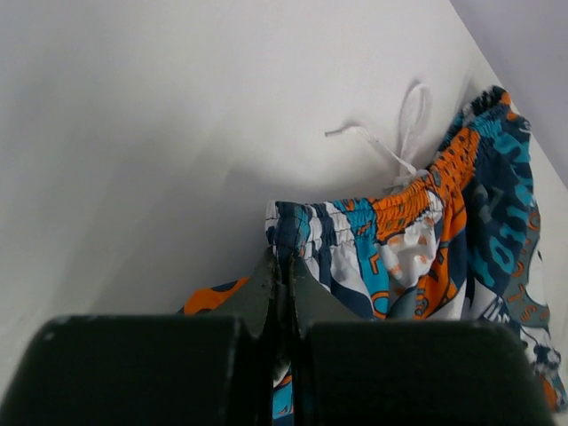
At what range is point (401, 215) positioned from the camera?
216 mm

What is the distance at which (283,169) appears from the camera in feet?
0.66

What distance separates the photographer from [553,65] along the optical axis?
0.28 metres

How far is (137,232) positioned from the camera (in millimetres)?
162

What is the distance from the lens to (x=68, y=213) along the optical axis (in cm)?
14.6

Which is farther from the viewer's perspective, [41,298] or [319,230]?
[319,230]

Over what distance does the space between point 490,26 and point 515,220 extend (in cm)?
15.0

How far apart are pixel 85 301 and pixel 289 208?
0.10 meters

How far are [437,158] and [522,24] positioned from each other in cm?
11.4

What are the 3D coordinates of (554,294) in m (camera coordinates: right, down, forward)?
(0.361, 0.109, 0.456)

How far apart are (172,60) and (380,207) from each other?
0.435 feet

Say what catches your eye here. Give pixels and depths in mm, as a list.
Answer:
- drawstring [407, 165]: 255 mm

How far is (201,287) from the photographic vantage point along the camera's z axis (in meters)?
0.18

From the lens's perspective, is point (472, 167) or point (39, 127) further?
point (472, 167)

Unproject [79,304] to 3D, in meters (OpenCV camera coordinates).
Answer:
(-0.085, 0.040, 0.151)

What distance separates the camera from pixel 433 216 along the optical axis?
0.759ft

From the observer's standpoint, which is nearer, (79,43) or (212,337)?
(212,337)

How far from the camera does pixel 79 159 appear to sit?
14.8cm
